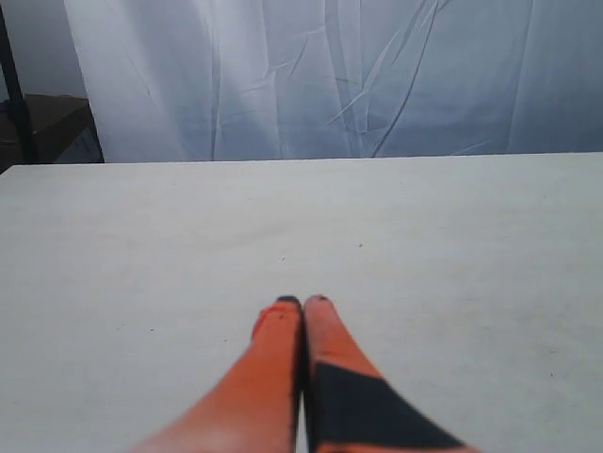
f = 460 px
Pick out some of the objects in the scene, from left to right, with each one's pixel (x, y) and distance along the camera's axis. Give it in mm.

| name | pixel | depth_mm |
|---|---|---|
| black pole | [18, 110] | 795 |
| white plastic sheet | [165, 79] | 774 |

